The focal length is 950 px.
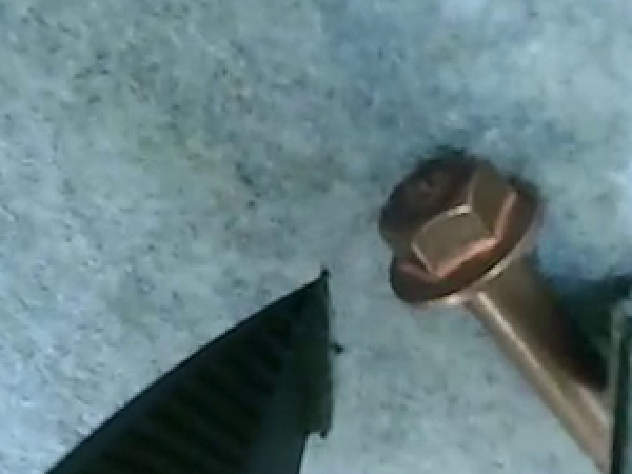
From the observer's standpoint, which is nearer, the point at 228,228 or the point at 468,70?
the point at 468,70

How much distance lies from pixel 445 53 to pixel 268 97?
0.081 ft

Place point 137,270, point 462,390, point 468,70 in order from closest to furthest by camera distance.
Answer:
point 468,70, point 462,390, point 137,270

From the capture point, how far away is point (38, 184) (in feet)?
0.475

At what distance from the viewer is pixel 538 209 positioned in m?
0.098

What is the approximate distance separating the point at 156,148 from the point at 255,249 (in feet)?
0.061

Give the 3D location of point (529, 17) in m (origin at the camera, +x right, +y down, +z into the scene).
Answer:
(0.019, -0.020, 0.084)

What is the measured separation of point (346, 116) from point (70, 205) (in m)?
0.058

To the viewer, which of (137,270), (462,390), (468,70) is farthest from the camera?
(137,270)

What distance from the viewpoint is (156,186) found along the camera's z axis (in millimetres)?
130

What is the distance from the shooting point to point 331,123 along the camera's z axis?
0.344 feet

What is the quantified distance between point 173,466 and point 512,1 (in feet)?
0.189

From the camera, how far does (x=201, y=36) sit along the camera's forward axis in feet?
0.351

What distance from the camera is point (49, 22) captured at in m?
0.120

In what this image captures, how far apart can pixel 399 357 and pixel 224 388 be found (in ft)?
0.088

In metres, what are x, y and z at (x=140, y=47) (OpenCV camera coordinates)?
(-0.021, -0.023, 0.114)

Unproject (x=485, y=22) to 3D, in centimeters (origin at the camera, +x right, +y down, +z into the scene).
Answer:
(1.6, -2.0, 8.6)

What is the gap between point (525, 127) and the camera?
9.2 centimetres

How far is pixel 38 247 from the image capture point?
0.157 metres

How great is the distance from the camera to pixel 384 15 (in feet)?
0.299

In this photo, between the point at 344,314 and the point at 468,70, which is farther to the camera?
the point at 344,314

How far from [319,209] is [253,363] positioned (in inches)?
0.79

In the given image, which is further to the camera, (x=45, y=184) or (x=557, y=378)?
(x=45, y=184)
